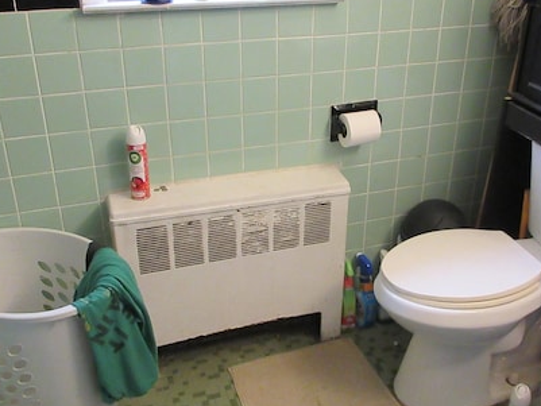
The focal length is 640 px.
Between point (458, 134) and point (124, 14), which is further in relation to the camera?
point (458, 134)

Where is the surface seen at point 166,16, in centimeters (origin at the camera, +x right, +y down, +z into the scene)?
(-28, -50, 171)

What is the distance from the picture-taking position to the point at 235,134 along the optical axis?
1927mm

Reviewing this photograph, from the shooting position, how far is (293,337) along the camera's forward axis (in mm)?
2222

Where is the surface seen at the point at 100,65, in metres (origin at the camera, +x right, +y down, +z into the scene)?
(-0.45, -0.37, 1.72)

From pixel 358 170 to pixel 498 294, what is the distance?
0.63 metres

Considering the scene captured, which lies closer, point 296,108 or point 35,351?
point 35,351

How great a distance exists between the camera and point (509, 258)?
5.99ft

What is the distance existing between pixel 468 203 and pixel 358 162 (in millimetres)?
504

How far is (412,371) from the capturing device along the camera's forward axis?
192 centimetres

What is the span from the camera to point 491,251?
6.10 ft

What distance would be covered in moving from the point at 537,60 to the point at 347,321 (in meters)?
1.06

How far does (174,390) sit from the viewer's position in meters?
2.01

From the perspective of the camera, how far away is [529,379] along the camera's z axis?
1.99 m

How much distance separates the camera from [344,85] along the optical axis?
196cm

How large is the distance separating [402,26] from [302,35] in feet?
1.05

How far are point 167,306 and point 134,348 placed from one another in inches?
13.2

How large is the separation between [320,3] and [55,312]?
108 cm

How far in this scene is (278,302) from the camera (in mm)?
2078

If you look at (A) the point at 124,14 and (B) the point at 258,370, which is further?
(B) the point at 258,370

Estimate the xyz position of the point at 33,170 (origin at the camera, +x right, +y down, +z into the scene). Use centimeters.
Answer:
(-65, -9, 179)
